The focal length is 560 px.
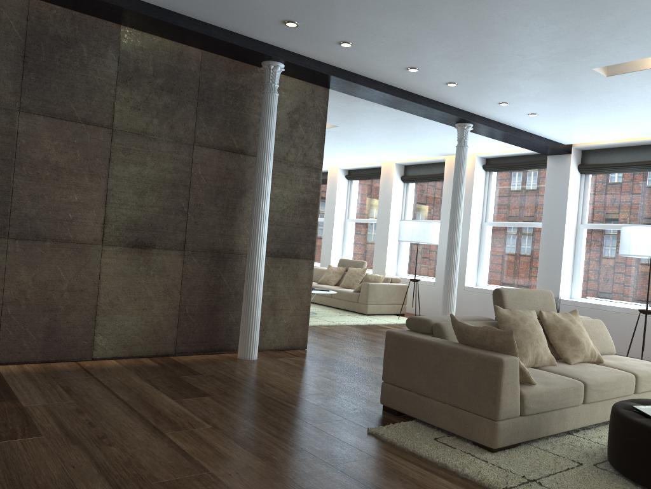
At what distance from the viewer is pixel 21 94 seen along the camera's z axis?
4.43 metres

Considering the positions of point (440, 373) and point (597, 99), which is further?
point (597, 99)

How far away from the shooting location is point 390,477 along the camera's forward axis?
9.50 ft

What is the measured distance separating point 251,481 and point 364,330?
18.2ft

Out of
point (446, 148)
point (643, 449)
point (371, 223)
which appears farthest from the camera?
point (371, 223)

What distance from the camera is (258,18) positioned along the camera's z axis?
469cm

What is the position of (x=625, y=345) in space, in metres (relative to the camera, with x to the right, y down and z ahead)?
(4.15, 1.39, 7.78)

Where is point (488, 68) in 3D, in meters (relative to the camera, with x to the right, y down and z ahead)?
(1.57, -1.69, 5.42)

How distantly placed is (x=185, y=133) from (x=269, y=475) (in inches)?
136

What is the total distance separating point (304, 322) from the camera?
245 inches

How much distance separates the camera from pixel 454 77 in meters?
5.80

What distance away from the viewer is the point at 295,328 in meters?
6.15

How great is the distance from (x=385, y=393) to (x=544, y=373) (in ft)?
3.74

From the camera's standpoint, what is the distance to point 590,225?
863cm

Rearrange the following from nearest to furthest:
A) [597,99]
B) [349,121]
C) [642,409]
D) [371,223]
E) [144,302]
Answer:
[642,409] < [144,302] < [597,99] < [349,121] < [371,223]

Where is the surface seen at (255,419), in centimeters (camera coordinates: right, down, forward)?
(-45, 113, 366)

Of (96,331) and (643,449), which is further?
(96,331)

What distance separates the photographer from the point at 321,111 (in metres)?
6.22

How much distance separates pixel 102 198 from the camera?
4.85 meters

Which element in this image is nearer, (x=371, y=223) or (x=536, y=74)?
(x=536, y=74)

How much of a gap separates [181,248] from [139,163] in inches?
33.7

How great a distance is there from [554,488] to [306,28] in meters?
3.89

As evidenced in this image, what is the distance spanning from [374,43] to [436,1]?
1008mm
